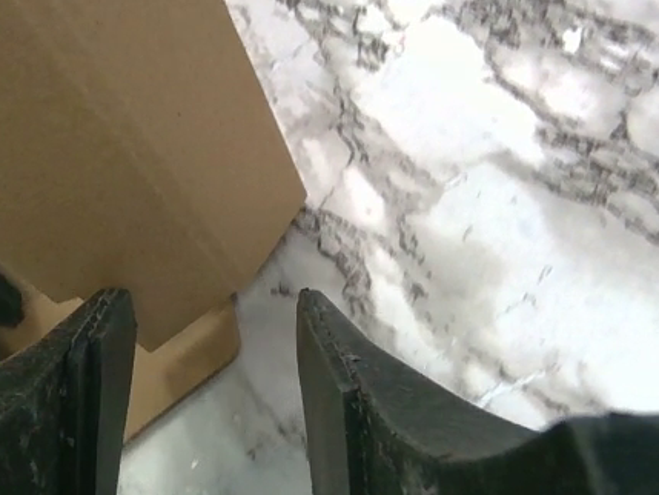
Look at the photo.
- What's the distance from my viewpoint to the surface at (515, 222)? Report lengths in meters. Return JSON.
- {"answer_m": 0.182}
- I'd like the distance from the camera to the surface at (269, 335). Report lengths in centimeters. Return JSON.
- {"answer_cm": 18.1}
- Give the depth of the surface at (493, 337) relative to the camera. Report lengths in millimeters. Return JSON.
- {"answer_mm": 170}
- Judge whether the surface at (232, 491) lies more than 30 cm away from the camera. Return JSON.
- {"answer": false}
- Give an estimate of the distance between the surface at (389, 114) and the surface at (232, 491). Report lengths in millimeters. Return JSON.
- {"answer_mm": 116}
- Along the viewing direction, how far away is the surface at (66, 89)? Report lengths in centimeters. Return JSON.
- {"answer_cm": 10.6}
